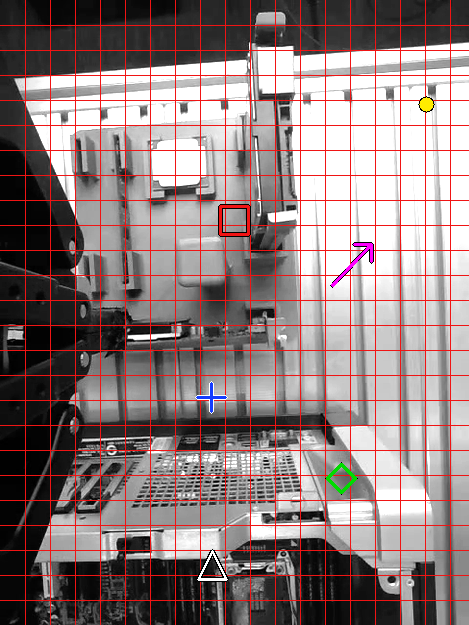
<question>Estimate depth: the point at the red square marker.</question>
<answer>37.1 cm</answer>
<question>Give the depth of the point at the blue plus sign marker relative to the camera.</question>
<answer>38.1 cm</answer>
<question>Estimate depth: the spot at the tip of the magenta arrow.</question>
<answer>37.3 cm</answer>
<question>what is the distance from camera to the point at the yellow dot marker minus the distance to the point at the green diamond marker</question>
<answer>8.8 cm</answer>
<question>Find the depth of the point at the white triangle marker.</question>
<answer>36.7 cm</answer>
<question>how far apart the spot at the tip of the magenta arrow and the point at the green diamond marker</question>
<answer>21.6 cm</answer>
